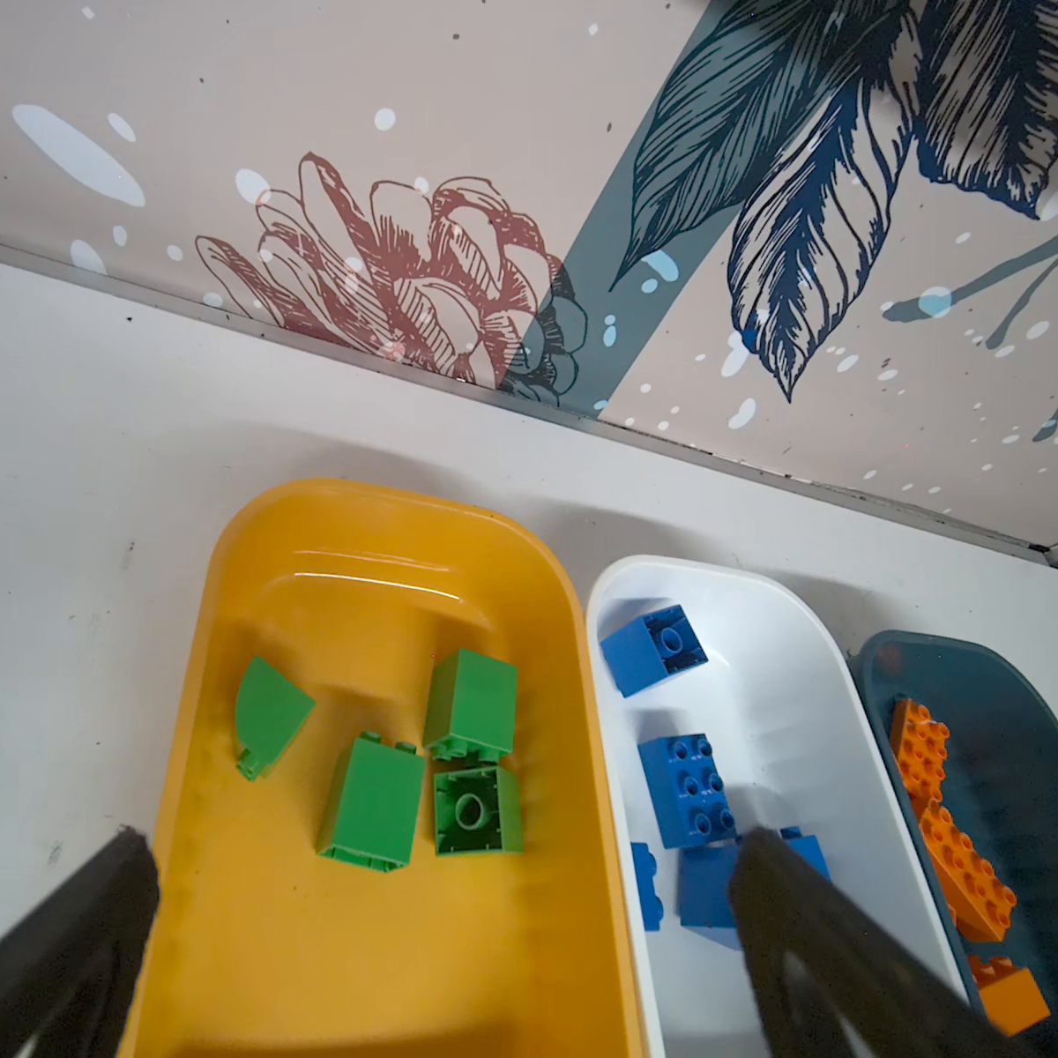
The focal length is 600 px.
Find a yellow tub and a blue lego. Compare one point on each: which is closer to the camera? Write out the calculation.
Yellow tub: pixel (458, 957), depth ≈ 24.7 cm
Blue lego: pixel (651, 648), depth ≈ 30.6 cm
Depths: 24.7 < 30.6
Answer: yellow tub
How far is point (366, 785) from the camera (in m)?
0.235
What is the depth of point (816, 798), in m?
0.318
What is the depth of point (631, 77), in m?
0.299
